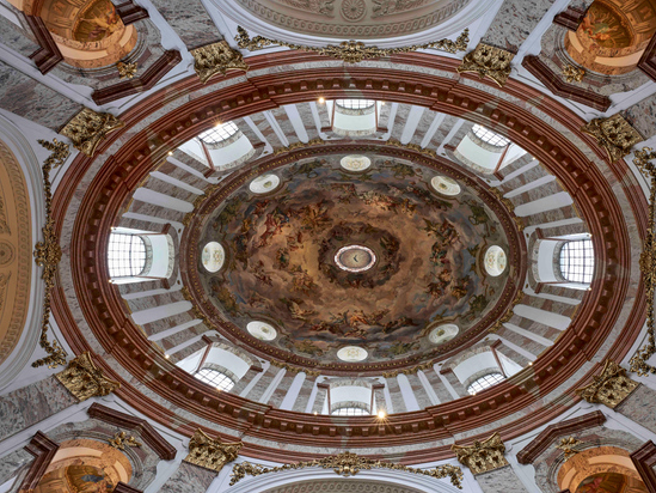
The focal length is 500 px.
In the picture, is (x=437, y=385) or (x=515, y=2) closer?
(x=515, y=2)

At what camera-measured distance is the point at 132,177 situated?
1678cm

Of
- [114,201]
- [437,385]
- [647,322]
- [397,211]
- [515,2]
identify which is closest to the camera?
[515,2]

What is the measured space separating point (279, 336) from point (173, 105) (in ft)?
43.9

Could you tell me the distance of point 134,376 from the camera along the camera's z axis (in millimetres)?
17717

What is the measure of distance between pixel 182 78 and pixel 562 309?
16.2 metres

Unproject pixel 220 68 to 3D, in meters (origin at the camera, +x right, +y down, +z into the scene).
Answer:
(-2.95, -4.90, 14.08)

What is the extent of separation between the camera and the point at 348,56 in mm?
14393

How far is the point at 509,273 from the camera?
22565 mm

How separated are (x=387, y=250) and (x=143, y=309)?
12.9 meters

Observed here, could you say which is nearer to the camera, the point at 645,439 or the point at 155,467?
the point at 645,439

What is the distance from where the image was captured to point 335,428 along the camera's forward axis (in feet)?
58.9

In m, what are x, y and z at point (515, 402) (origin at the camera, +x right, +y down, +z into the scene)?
(6.72, 5.58, 17.20)

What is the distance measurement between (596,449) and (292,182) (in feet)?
55.8

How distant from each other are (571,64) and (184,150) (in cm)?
1359

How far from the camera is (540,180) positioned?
17621 millimetres

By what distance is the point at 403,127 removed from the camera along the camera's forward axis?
19.0 metres

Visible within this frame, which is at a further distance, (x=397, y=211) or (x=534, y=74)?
(x=397, y=211)

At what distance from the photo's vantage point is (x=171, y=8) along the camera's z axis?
12.1m

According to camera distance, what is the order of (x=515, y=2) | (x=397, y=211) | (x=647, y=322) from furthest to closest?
(x=397, y=211), (x=647, y=322), (x=515, y=2)

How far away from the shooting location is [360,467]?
15.8 m

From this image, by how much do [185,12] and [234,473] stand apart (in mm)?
12984

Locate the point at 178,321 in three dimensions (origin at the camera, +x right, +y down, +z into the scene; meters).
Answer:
(-6.52, 3.30, 22.15)
